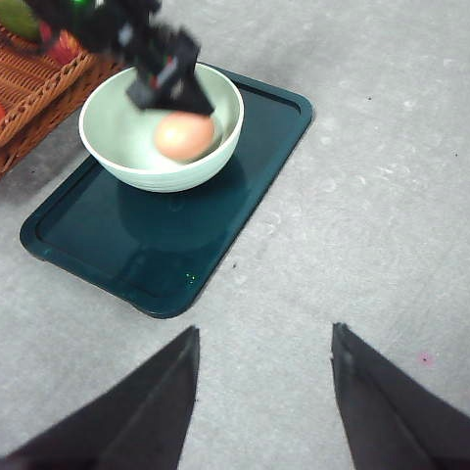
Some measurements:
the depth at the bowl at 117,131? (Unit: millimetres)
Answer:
390 millimetres
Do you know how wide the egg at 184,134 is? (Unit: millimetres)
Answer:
47 millimetres
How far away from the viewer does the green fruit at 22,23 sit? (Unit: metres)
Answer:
0.471 metres
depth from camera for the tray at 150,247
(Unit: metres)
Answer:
0.365 metres
